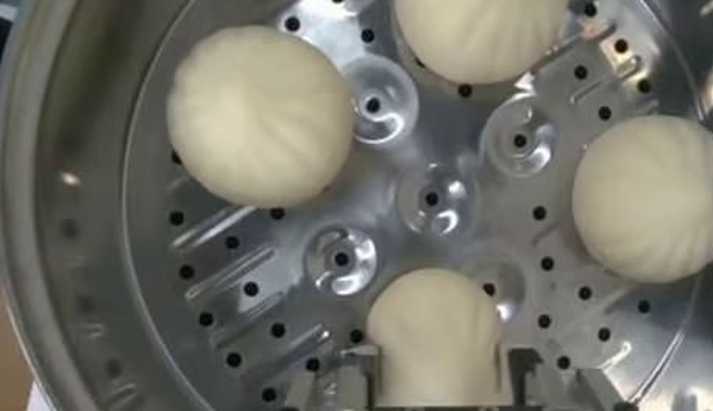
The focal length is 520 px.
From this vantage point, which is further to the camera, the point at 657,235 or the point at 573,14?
the point at 573,14

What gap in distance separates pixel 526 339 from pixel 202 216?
0.540 ft

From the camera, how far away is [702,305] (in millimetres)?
218

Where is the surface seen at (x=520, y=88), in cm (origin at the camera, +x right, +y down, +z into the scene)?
(7.7, -5.5, 23.8)

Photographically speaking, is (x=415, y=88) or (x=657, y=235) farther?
(x=415, y=88)

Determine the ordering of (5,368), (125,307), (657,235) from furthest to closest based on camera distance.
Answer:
(5,368) > (125,307) > (657,235)

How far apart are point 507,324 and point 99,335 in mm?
175

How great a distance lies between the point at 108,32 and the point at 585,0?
20.6 centimetres

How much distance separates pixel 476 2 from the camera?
197mm

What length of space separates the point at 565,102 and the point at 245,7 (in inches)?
6.04

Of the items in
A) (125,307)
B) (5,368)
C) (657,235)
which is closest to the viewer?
(657,235)

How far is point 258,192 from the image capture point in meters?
0.212

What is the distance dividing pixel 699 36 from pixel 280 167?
0.619 ft

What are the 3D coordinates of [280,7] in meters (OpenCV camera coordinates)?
(-0.034, -0.090, 0.246)

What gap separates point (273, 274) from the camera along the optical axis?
0.791ft

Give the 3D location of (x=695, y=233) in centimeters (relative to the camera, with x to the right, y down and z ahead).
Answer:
(14.0, 1.1, 19.7)

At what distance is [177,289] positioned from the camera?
0.788 ft

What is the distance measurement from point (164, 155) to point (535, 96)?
0.563 feet

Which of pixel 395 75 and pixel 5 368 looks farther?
pixel 5 368

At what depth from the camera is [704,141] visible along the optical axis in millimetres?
199

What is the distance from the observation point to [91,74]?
210 millimetres

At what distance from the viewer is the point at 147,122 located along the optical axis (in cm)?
24.0

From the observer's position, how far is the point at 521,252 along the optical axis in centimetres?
23.6
